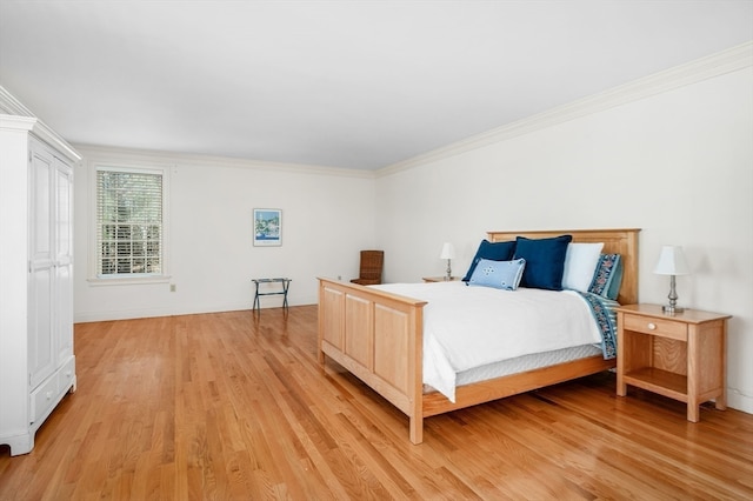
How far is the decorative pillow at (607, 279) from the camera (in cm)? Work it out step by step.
Edge pixels: (615, 253), (601, 296)
Physical size ≈ 38.8 cm
Size in the image = sqrt((615 - 601)^2 + (296 - 253)^2) = 45 px
Focal length ≈ 390 px
Distance from the camera = focal length * physical size / size in the image = 390 * 38.8 / 45 = 336.3 cm
